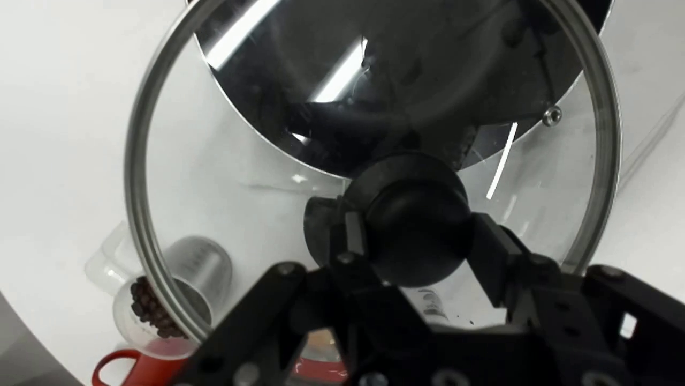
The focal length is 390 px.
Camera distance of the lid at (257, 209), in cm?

37.7

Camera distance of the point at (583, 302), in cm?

9.9

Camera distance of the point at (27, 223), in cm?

38.7

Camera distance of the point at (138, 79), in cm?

34.1

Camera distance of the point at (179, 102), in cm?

34.5

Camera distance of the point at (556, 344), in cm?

8.3

